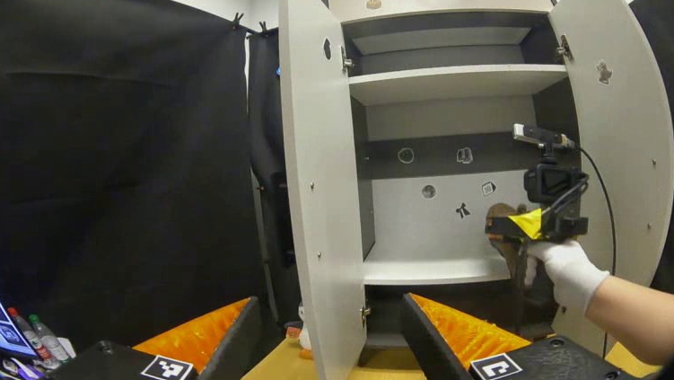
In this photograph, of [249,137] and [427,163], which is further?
[249,137]

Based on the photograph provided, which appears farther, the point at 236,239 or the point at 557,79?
the point at 236,239

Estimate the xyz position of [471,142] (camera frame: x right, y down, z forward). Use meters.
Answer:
(0.380, -0.148, 0.734)

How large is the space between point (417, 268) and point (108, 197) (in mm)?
887

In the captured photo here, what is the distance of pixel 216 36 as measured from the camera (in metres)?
0.981

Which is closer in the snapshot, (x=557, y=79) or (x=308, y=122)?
(x=308, y=122)

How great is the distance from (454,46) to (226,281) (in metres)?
1.271

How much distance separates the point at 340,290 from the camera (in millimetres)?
434

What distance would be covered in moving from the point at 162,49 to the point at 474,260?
121.5 centimetres

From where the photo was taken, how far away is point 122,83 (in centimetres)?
65.9

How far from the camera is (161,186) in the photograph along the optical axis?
2.757ft

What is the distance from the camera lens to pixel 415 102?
75.9 centimetres

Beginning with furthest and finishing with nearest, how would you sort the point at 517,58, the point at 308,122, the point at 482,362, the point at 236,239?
the point at 236,239, the point at 517,58, the point at 308,122, the point at 482,362

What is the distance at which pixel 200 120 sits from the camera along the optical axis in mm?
975

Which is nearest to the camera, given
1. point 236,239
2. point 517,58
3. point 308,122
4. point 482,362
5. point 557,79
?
point 482,362

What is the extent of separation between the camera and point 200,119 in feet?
3.198

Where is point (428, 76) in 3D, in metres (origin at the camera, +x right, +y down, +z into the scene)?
(0.184, -0.255, 0.512)

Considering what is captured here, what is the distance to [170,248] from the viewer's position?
0.865 metres

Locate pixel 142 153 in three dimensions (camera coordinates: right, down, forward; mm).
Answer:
(-631, -126, 768)

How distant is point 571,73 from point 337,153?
514 millimetres

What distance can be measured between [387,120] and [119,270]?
98.4 centimetres

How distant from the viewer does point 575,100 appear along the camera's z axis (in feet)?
1.321

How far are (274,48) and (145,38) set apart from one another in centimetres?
65.4
